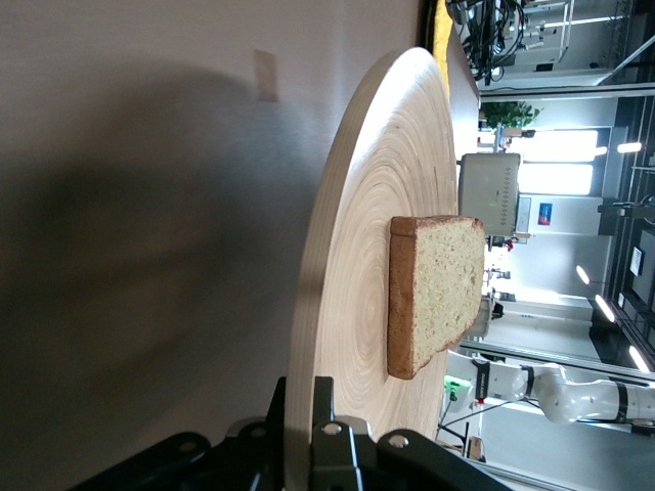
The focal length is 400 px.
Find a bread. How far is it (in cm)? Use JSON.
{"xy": [437, 251], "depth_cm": 27.0}
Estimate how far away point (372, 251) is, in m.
0.236
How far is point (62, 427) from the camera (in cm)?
14.6
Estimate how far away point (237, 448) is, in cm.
10.9
